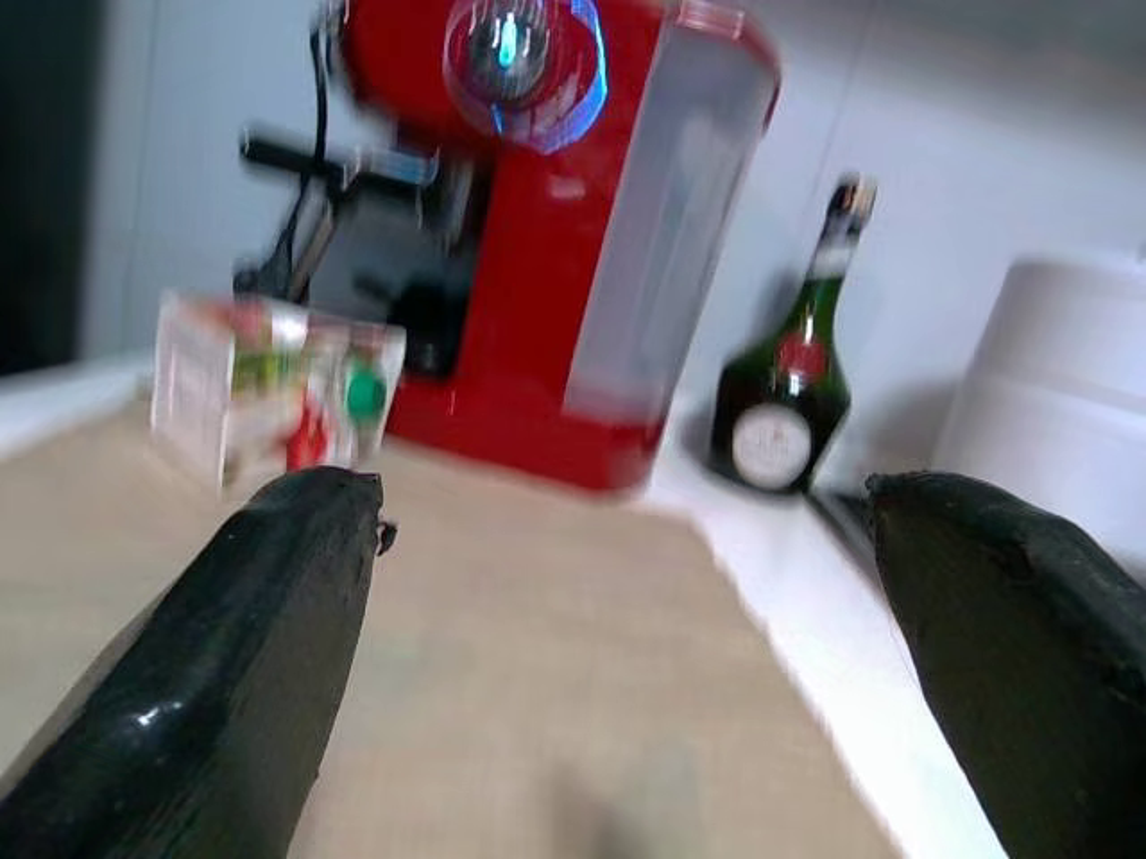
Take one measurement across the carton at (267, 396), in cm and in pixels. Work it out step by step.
Real span ≈ 11.1 cm
Opposite edges: (153, 386), (388, 408)
Apparent span = √((388 - 153)² + (408 - 386)²) = 236 px
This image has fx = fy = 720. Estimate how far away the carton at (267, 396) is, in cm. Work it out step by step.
Distance = focal length · real span / apparent span = 720 · 11.1 / 236 = 33.9 cm
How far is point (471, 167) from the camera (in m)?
0.462
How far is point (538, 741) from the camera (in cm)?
21.7
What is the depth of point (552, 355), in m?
0.424
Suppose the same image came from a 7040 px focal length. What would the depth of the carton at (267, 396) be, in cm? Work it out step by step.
Distance = focal length · real span / apparent span = 7040 · 11.1 / 236 = 331.1 cm
